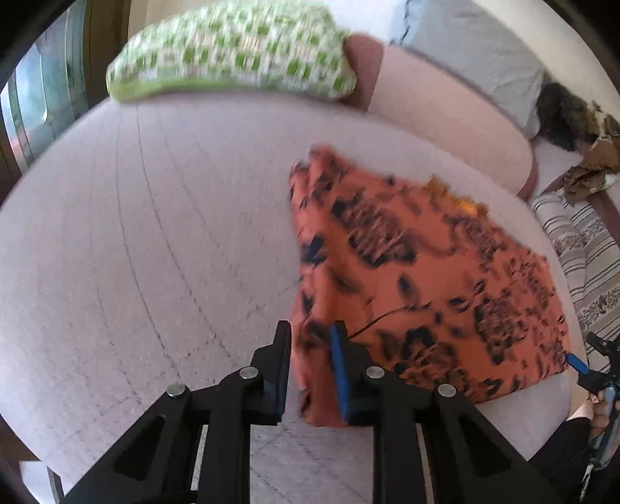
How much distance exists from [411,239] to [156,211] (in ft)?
0.784

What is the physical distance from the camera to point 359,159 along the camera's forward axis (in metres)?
0.319

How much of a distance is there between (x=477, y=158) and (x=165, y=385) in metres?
0.858

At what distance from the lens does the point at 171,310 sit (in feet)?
0.453

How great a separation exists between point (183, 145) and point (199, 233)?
15.7 centimetres

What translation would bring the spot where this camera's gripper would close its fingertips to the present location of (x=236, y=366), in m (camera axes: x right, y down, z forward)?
(-0.045, 0.028, 0.001)

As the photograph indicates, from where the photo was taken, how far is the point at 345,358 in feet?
0.288

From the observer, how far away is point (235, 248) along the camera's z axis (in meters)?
0.180

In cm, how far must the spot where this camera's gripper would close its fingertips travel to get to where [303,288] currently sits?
3.4

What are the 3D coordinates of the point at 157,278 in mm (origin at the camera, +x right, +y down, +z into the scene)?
(-110, 10, 147)

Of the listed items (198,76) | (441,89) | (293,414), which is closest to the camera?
(293,414)

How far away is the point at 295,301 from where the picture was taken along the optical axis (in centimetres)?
16.5

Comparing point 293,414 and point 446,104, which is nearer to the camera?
point 293,414

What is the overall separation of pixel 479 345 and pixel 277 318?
0.588 ft

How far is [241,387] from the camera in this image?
6.8cm

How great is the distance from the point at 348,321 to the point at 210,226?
13.4 cm

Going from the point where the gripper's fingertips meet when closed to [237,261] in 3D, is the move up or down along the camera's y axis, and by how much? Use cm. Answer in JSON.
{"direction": "up", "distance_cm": 3.7}

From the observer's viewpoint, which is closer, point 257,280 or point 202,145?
point 257,280

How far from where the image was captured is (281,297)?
0.546 feet

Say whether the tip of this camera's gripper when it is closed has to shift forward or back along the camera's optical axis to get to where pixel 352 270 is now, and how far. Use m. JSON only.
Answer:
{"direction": "forward", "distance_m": 0.040}

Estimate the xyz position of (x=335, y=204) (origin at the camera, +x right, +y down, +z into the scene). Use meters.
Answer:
(0.024, -0.053, 0.203)

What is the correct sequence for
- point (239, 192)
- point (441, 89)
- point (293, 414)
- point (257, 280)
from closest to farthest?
point (293, 414), point (257, 280), point (239, 192), point (441, 89)

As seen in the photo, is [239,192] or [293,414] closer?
[293,414]

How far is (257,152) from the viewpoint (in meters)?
0.263

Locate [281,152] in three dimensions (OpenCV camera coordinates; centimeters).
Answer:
(-3.5, -14.2, 27.4)

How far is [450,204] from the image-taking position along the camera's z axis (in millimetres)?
285

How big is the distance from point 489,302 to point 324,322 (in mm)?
191
